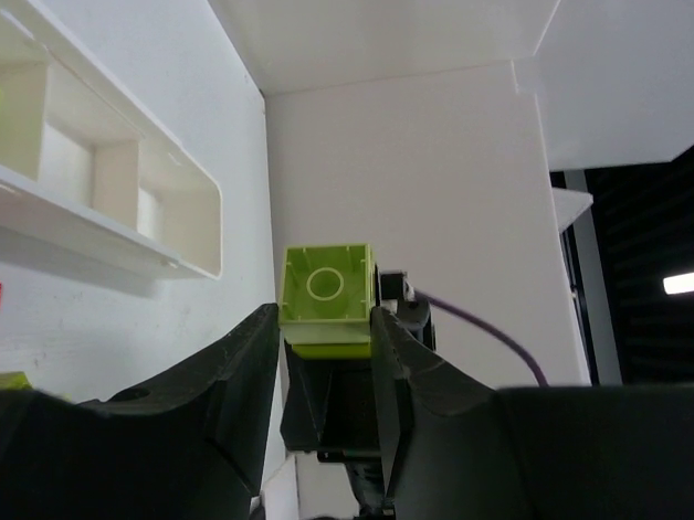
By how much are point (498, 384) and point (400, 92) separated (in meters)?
0.601

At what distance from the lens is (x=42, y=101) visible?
0.232 metres

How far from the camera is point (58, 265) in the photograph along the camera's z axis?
0.283 m

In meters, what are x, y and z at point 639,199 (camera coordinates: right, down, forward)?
(2.111, -0.439, 3.090)

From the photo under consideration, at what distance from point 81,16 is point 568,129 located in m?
1.152

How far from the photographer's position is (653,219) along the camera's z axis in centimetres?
295.9

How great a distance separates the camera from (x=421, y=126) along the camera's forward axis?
2.845 ft

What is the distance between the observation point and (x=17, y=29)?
8.50 inches

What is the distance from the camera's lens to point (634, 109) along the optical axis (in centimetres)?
107.3

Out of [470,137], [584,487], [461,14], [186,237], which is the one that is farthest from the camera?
[470,137]

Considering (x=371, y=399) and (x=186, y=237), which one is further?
(x=186, y=237)

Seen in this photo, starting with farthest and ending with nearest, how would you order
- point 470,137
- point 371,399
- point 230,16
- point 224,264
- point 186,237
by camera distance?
point 470,137 → point 230,16 → point 224,264 → point 186,237 → point 371,399

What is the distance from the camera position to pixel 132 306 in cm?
35.8

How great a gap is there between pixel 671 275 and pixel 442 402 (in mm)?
3514

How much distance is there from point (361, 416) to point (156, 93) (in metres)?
0.383

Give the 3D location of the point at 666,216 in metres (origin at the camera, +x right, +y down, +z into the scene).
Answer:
(2.134, -0.288, 2.850)

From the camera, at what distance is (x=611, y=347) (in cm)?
332.4

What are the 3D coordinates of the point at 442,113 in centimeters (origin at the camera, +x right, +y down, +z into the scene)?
(19.1, -29.4, 86.7)

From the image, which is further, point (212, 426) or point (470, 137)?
point (470, 137)

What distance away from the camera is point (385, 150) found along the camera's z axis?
34.13 inches

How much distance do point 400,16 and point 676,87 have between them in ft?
2.389

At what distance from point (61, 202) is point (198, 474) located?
195mm

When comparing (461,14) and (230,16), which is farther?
(461,14)
